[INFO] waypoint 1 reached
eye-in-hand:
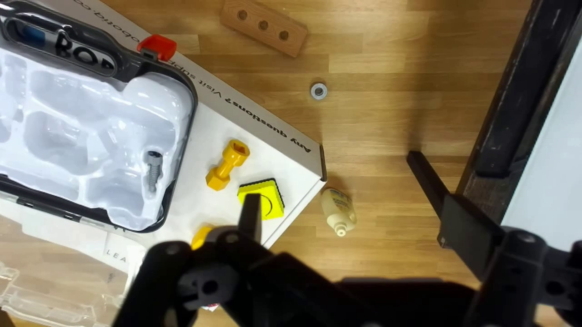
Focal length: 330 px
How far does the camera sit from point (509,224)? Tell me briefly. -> I'd say 34.9 cm.
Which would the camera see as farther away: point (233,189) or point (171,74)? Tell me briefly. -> Point (233,189) is further away.
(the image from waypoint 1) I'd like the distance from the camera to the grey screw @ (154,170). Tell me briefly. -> Close to 38.4 cm.
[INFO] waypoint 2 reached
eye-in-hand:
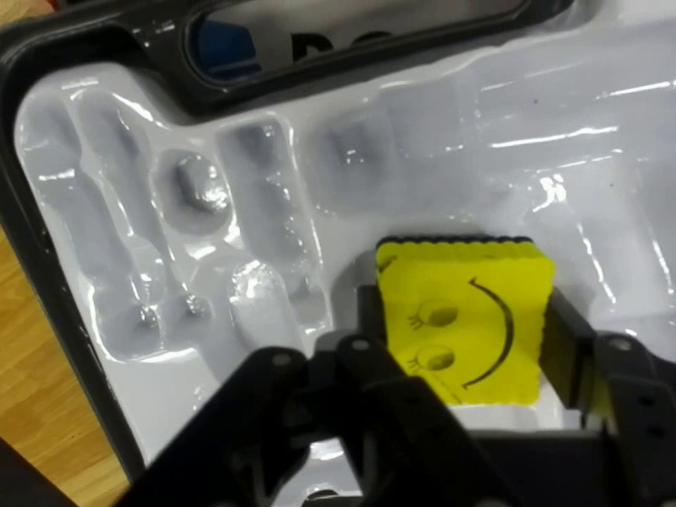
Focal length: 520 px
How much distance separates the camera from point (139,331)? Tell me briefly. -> The depth is 19.8 cm.
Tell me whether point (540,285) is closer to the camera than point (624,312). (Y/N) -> Y.
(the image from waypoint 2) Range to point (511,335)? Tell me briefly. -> It's 15.1 cm away.
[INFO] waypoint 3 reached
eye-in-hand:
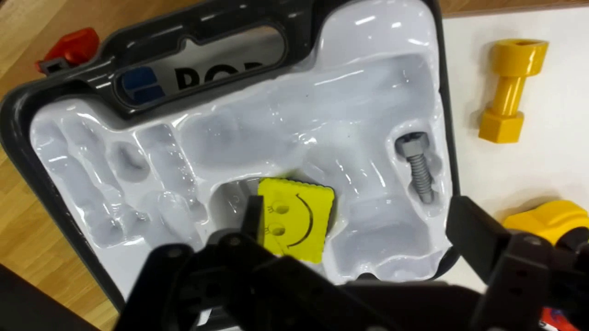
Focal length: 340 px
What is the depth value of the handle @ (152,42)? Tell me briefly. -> It's about 19.1 cm away.
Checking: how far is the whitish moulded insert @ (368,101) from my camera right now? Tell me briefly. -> Around 21.5 cm.
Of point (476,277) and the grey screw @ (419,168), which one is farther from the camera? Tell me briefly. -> The more distant is point (476,277).
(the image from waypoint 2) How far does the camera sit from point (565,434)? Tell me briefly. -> I'd say 9.5 cm.
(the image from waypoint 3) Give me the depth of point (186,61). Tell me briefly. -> Somewhere near 23.1 cm.
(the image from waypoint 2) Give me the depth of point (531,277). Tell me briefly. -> 14.5 cm, roughly.
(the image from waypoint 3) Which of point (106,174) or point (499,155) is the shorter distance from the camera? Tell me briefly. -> Point (106,174) is nearer.
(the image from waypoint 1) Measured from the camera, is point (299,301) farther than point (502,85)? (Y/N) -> N.
